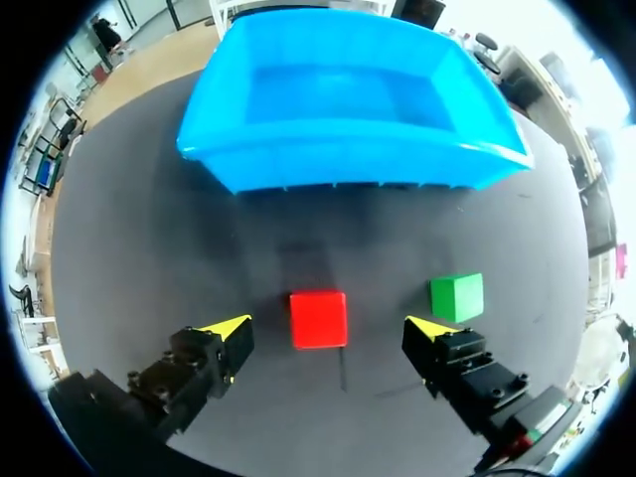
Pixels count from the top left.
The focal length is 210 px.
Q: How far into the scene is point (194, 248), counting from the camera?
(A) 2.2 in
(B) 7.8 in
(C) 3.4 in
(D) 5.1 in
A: D
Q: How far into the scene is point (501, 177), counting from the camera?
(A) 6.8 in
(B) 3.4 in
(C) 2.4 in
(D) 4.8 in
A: D
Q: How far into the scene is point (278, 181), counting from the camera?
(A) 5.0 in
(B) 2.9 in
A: A
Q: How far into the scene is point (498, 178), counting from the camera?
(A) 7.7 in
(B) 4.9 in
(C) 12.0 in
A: B
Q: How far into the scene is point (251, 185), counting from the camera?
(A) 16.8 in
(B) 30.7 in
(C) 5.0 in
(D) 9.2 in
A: C
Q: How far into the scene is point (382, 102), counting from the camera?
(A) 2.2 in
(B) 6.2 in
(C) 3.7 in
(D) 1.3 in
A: B
